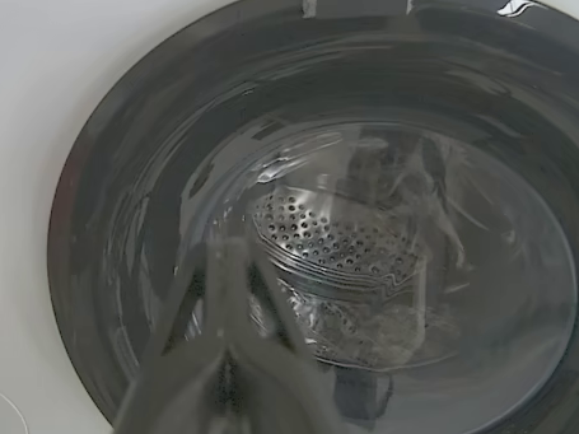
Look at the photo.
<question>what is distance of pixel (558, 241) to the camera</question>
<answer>44.5 cm</answer>
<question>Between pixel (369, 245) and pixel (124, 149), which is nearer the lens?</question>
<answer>pixel (124, 149)</answer>
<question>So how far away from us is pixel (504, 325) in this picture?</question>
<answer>48.9 cm</answer>
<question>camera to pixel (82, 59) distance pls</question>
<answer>43.7 cm</answer>
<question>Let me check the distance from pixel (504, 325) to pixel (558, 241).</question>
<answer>8.1 cm</answer>
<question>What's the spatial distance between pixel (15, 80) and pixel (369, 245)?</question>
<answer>29.4 cm</answer>
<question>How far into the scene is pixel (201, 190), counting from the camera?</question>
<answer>47.2 cm</answer>
